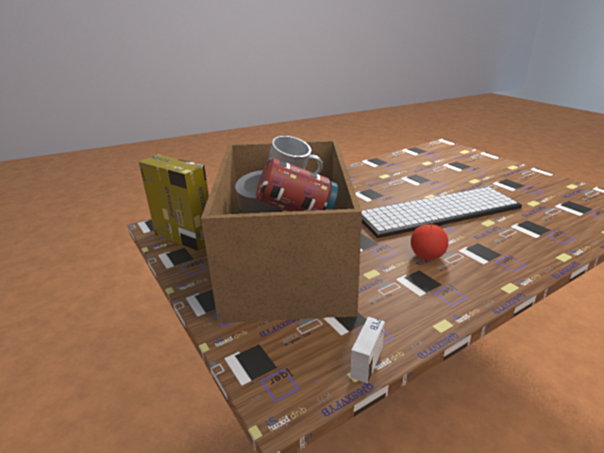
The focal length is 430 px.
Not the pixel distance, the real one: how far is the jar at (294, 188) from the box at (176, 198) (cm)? 34.7 centimetres
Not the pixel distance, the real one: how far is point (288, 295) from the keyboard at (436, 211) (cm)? 54.0 centimetres
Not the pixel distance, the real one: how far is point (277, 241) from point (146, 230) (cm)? 54.1 centimetres
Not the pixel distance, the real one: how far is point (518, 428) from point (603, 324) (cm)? 69.8 centimetres
